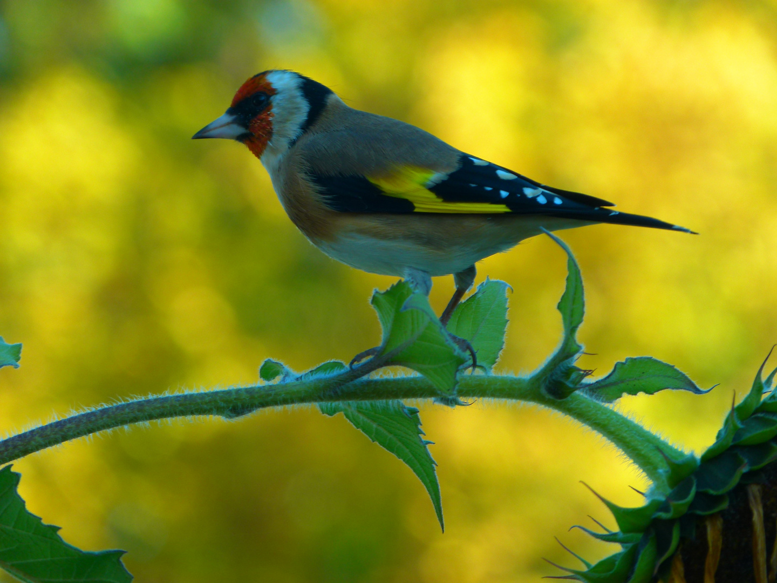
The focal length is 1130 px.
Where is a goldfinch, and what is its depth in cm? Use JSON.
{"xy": [392, 187], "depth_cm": 31.4}
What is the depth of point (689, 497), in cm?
21.5
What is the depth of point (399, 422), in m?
0.24
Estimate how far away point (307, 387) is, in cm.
22.3
